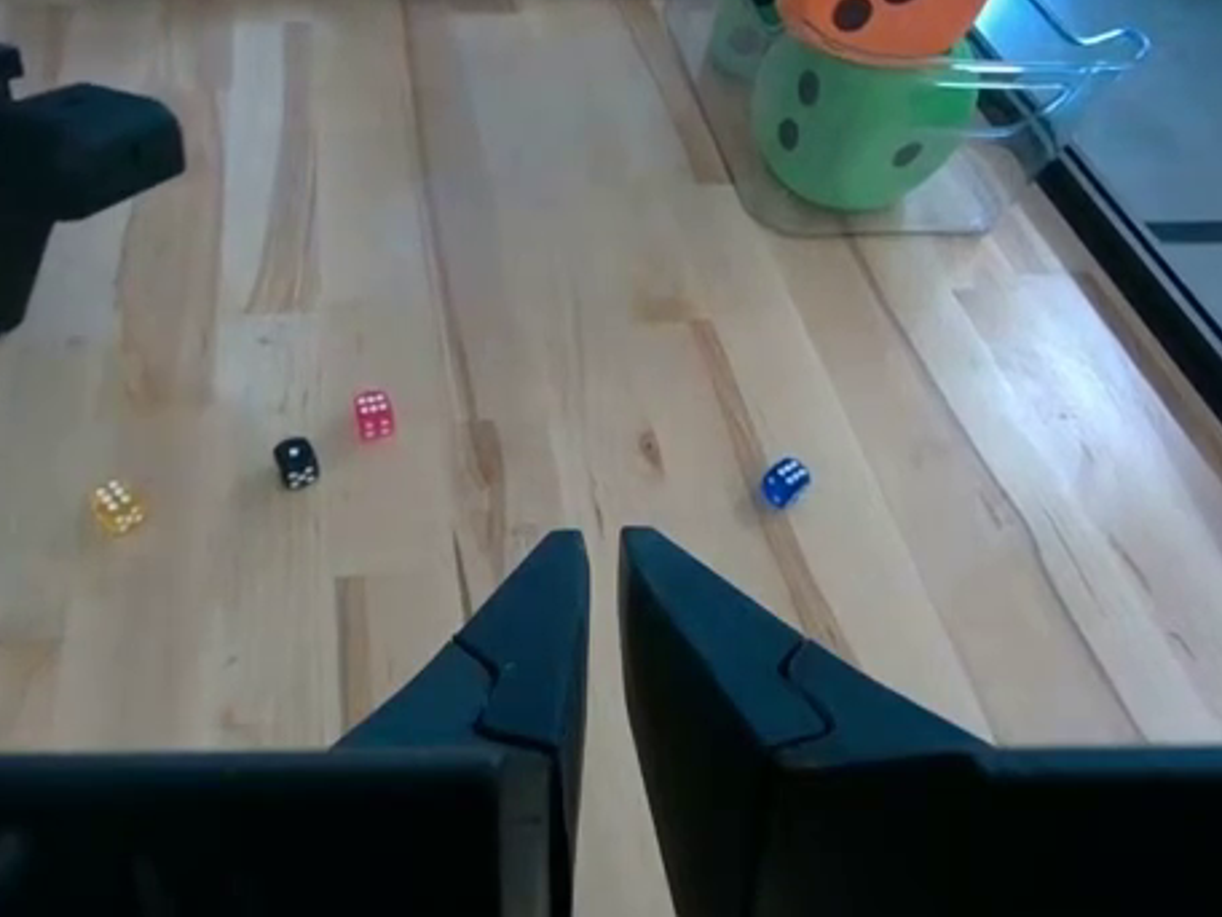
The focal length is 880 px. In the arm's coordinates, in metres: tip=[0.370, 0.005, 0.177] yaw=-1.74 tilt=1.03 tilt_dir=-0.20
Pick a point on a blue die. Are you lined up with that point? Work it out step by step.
Blue die: at (789, 475)
Going straight down, the gripper lands at: (535, 891)
Error right in the image ≈ 0.097 m
Error up in the image ≈ 0.145 m
Image right, in the arm's axes = (cos(yaw), sin(yaw)) = (cos(-1.74), sin(-1.74)) = (-0.168, -0.986)
Image up, in the arm's axes = (-sin(yaw), cos(yaw)) = (0.986, -0.168)
Move = error right × image right + error up × image up = 0.097 × (-0.168, -0.986) + 0.145 × (0.986, -0.168) = (0.127, -0.120) m
New position = tip + move = (0.370, 0.005) + (0.127, -0.120) = (0.497, -0.115) m
Length of the move = √(0.127² + (-0.120)²) = 0.175 m
Lined up (within 0.02 m)? 0.175 ≥ 0.02, so no
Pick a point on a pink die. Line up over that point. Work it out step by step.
Pink die: at (371, 408)
Going straight down, the gripper lands at: (535, 891)
Error right in the image ≈ -0.066 m
Error up in the image ≈ 0.166 m
Image right, in the arm's axes = (cos(yaw), sin(yaw)) = (cos(-1.74), sin(-1.74)) = (-0.168, -0.986)
Image up, in the arm's axes = (-sin(yaw), cos(yaw)) = (0.986, -0.168)
Move = error right × image right + error up × image up = -0.066 × (-0.168, -0.986) + 0.166 × (0.986, -0.168) = (0.175, 0.037) m
New position = tip + move = (0.370, 0.005) + (0.175, 0.037) = (0.545, 0.042) m
Length of the move = √(0.175² + 0.037²) = 0.179 m
Lined up before the move (within 0.02 m)? 0.179 ≥ 0.02, so no
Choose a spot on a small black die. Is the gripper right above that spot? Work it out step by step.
Small black die: at (293, 451)
Going straight down, the gripper lands at: (535, 891)
Error right in the image ≈ -0.091 m
Error up in the image ≈ 0.141 m
Image right, in the arm's axes = (cos(yaw), sin(yaw)) = (cos(-1.74), sin(-1.74)) = (-0.168, -0.986)
Image up, in the arm's axes = (-sin(yaw), cos(yaw)) = (0.986, -0.168)
Move = error right × image right + error up × image up = -0.091 × (-0.168, -0.986) + 0.141 × (0.986, -0.168) = (0.154, 0.066) m
New position = tip + move = (0.370, 0.005) + (0.154, 0.066) = (0.524, 0.071) m
Length of the move = √(0.154² + 0.066²) = 0.168 m
Lined up (within 0.02 m)? 0.168 ≥ 0.02, so no
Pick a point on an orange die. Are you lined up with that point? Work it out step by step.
Orange die: at (877, 4)
Going straight down, the gripper lands at: (535, 891)
Error right in the image ≈ 0.136 m
Error up in the image ≈ 0.319 m
Image right, in the arm's axes = (cos(yaw), sin(yaw)) = (cos(-1.74), sin(-1.74)) = (-0.168, -0.986)
Image up, in the arm's axes = (-sin(yaw), cos(yaw)) = (0.986, -0.168)
Move = error right × image right + error up × image up = 0.136 × (-0.168, -0.986) + 0.319 × (0.986, -0.168) = (0.292, -0.188) m
New position = tip + move = (0.370, 0.005) + (0.292, -0.188) = (0.662, -0.183) m
Length of the move = √(0.292² + (-0.188)²) = 0.347 m
Lined up (within 0.02 m)? 0.347 ≥ 0.02, so no
